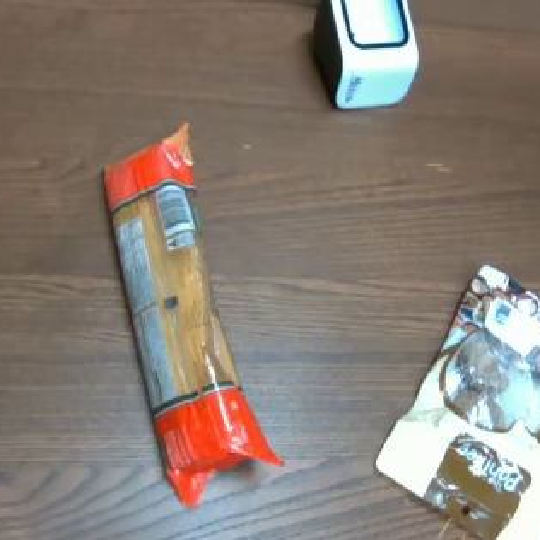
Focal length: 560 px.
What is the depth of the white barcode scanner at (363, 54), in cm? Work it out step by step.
Physical size ≈ 10.7 cm
Endpoints: (316, 54), (417, 54)
Size in pixels = 417 - 316 = 101 px
Depth = focal length × physical size / size in pixels = 560 × 10.7 / 101 = 59.3 cm
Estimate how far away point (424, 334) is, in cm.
51.4
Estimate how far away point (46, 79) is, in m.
0.553
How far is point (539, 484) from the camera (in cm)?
47.0
